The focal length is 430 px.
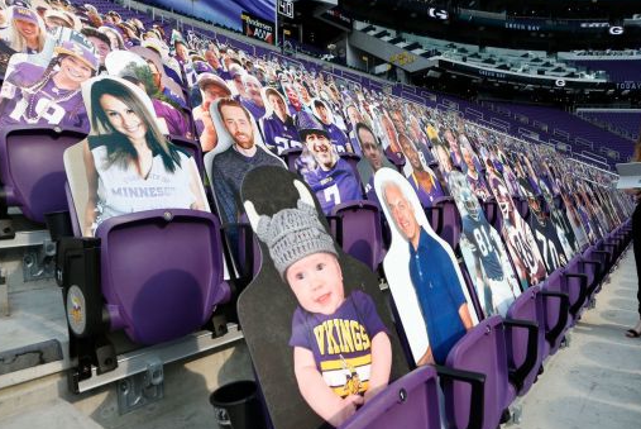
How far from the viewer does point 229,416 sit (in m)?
0.79

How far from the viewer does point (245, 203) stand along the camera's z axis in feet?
3.27

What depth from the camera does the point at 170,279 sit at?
4.65ft

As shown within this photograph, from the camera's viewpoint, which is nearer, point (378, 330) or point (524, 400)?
point (378, 330)

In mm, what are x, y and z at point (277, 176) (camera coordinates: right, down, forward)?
(-106, -94, 1102)

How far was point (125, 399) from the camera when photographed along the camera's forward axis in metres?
1.37

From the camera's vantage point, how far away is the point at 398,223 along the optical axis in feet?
4.39

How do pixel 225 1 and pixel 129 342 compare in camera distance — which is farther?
pixel 225 1

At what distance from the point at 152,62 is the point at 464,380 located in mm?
3361

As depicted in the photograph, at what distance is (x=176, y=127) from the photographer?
287 centimetres

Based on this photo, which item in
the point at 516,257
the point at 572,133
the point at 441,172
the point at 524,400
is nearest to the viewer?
the point at 524,400

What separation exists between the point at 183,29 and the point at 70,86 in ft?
28.7

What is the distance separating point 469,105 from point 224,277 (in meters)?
28.1

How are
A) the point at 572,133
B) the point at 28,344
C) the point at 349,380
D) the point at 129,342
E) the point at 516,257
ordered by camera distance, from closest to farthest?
the point at 349,380 < the point at 28,344 < the point at 129,342 < the point at 516,257 < the point at 572,133

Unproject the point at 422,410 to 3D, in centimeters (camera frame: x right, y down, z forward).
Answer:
(22, 43, 91)

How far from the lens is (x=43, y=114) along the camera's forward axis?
2.26 m

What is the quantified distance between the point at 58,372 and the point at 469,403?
3.82 ft

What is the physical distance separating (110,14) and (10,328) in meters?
7.91

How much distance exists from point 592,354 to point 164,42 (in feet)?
22.1

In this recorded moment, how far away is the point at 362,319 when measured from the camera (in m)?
1.02

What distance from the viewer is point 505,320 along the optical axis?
1405 millimetres

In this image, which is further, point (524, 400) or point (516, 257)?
point (516, 257)

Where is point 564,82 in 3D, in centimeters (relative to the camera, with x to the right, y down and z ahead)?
(1620, -868, 2807)
